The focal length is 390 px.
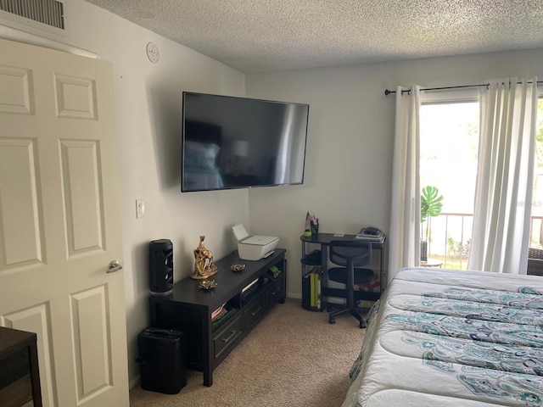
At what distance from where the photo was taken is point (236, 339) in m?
3.12

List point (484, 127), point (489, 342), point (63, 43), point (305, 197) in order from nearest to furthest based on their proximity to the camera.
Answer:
point (489, 342) → point (63, 43) → point (484, 127) → point (305, 197)

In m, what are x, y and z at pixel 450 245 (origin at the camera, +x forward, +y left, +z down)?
(4.41, -2.02, 0.47)

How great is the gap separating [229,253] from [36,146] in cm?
241

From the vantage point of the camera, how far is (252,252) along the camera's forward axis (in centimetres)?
372

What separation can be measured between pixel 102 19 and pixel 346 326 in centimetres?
311

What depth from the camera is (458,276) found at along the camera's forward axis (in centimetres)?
266

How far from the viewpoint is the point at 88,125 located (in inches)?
82.2

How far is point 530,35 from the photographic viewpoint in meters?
2.99

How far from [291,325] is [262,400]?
3.86ft

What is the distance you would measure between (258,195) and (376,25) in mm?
2206

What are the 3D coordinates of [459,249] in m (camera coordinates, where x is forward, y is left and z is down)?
(4.36, -2.09, 0.51)

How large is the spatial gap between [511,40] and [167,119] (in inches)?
110

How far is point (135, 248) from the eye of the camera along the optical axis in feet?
8.93

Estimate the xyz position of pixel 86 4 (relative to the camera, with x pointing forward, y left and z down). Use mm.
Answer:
(2279, 1075, -1154)

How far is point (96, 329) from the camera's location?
2188mm

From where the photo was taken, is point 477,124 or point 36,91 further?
point 477,124

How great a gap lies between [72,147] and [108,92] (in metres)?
0.39

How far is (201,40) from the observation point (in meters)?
3.06

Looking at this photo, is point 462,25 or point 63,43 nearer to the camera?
point 63,43

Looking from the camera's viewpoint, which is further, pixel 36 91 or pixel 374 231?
pixel 374 231

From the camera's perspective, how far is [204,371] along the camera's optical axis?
8.82ft

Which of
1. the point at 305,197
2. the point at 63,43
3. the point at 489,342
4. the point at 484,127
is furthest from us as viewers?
the point at 305,197
